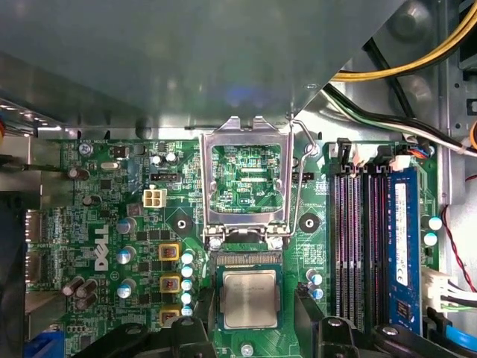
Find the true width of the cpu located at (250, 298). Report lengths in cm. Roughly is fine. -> That'd be about 3 centimetres.
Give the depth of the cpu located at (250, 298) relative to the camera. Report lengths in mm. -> 168 millimetres or so.
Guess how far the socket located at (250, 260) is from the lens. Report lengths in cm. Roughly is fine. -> I'd estimate 17 centimetres.
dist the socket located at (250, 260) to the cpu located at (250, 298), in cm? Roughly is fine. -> Around 2 centimetres.
